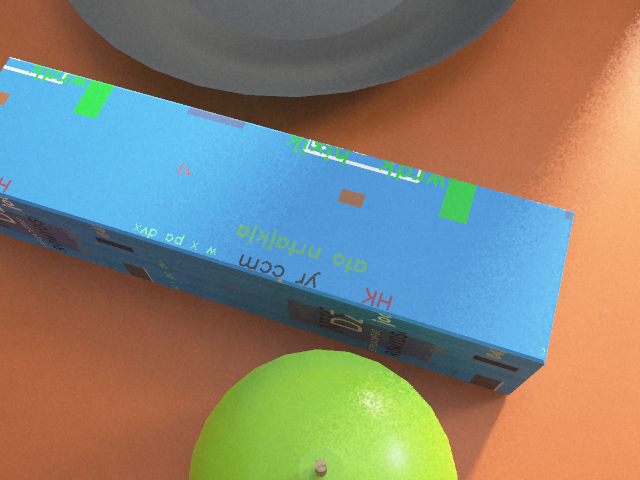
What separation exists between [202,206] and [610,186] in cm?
14.6

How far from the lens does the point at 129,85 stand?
0.861ft

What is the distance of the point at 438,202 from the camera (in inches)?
7.64

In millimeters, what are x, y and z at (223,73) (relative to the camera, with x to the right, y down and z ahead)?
(-34, -59, 239)

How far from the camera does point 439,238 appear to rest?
18.9 cm

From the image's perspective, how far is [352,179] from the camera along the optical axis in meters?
0.20

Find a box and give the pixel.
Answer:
(282, 226)

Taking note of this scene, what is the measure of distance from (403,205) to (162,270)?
3.08 inches

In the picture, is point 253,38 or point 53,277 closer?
point 53,277

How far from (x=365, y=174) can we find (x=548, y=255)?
57 mm

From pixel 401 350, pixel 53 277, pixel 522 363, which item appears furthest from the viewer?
pixel 53 277

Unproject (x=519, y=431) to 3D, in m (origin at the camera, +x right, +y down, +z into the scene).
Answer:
(0.061, 0.059, 0.206)

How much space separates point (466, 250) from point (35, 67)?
0.486 feet

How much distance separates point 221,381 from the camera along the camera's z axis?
21.3cm

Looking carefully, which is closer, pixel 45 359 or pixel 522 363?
pixel 522 363

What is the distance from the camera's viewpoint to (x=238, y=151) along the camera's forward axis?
0.663ft

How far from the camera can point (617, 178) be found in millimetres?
242

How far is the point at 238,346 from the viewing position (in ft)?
0.71
